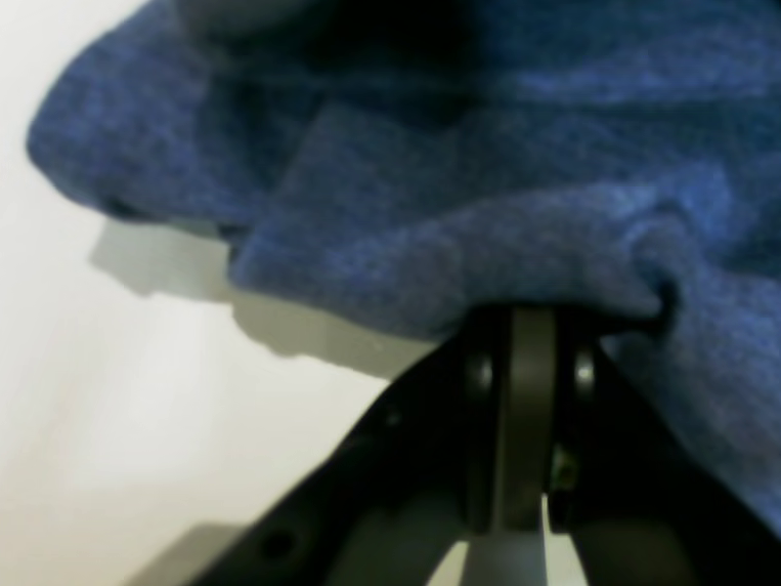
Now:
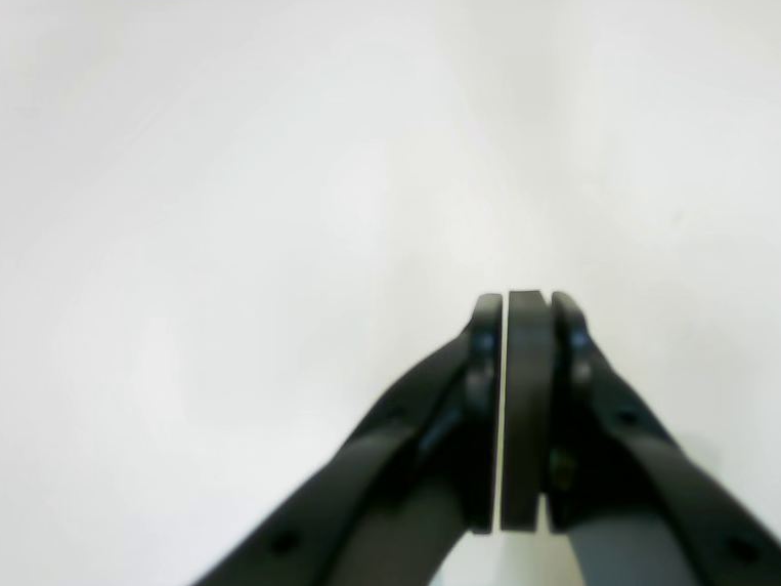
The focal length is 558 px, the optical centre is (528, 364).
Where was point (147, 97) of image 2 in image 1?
out of view
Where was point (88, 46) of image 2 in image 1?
out of view
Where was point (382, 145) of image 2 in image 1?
out of view
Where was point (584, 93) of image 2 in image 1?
out of view
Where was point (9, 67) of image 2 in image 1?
out of view
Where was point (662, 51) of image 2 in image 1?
out of view
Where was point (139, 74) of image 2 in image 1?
out of view
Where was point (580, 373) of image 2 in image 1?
on the gripper
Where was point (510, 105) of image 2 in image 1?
out of view
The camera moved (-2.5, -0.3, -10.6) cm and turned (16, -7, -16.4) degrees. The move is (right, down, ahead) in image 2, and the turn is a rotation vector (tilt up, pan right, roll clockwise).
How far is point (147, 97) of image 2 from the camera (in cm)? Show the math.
Match in image 1: out of view, so can't triangulate
Estimated depth ≈ 18.7 cm
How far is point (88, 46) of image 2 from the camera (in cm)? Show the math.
Match in image 1: out of view, so can't triangulate
Estimated depth ≈ 18.6 cm
